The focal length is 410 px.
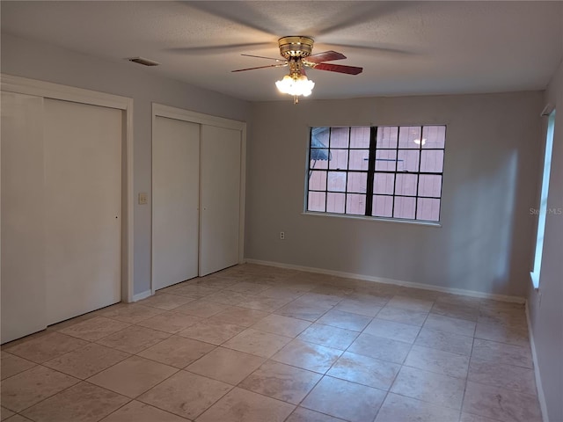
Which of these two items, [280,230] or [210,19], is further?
[280,230]

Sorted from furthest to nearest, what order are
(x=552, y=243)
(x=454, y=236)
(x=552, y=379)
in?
1. (x=454, y=236)
2. (x=552, y=243)
3. (x=552, y=379)

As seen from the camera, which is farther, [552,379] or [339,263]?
[339,263]

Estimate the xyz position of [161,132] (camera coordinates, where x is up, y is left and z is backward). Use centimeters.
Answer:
(89, 135, -461)

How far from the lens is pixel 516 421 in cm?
249

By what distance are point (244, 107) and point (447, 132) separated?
9.16 ft

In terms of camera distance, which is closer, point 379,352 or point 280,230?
point 379,352

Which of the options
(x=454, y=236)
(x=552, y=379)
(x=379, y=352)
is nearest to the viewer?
(x=552, y=379)

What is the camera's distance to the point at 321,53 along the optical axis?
9.94ft

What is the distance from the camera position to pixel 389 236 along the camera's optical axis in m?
5.41

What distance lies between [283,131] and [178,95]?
69.1 inches

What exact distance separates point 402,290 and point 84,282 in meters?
3.64

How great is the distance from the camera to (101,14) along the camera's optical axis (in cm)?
264

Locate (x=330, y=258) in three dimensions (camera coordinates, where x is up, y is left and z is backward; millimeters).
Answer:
(-681, -693, -5812)

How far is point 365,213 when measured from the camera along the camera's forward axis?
565 centimetres

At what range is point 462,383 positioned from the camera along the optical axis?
9.58ft

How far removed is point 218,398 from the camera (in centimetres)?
263

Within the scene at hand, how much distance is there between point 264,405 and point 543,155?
3705mm

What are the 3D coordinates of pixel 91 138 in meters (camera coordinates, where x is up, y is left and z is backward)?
(0.69, 1.80, -3.87)

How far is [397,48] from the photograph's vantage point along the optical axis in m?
3.17

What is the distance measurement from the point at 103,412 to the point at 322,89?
13.0 ft

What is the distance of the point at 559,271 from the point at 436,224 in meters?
2.81

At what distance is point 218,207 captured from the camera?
570 cm
